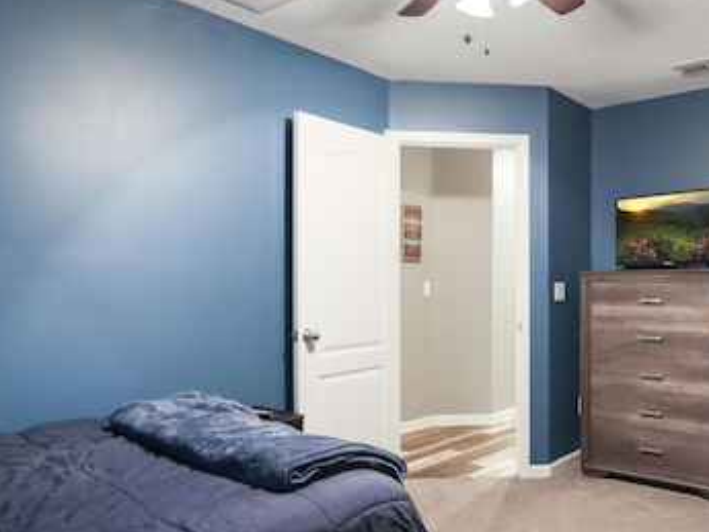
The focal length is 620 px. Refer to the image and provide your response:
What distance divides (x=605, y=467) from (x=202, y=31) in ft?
10.5

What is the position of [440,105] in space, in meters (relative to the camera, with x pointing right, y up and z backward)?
(0.55, 0.99, -3.87)

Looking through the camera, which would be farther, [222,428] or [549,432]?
[549,432]

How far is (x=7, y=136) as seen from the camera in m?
2.56

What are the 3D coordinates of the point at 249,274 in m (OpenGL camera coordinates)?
(-0.49, -0.04, -3.23)

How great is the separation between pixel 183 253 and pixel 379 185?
3.74 ft

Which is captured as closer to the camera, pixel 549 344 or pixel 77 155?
pixel 77 155

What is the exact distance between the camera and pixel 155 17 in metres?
2.95

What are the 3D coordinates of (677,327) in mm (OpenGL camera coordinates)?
(1823, -348, -3256)

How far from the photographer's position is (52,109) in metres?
2.66

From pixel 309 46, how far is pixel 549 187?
164 cm

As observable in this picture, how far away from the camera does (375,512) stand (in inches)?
65.2

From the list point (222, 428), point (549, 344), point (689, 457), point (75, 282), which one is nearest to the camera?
point (222, 428)

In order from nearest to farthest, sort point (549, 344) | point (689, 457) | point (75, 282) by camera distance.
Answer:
point (75, 282) < point (689, 457) < point (549, 344)

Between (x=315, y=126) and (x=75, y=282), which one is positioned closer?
(x=75, y=282)

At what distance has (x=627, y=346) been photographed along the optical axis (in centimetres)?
347

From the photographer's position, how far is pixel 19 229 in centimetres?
258

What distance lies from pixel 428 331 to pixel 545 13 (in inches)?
118

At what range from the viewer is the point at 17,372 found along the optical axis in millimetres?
2562

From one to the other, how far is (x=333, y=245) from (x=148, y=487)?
182 cm

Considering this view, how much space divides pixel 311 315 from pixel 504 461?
72.7 inches

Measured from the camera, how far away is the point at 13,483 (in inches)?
72.4

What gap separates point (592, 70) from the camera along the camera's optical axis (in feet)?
11.5
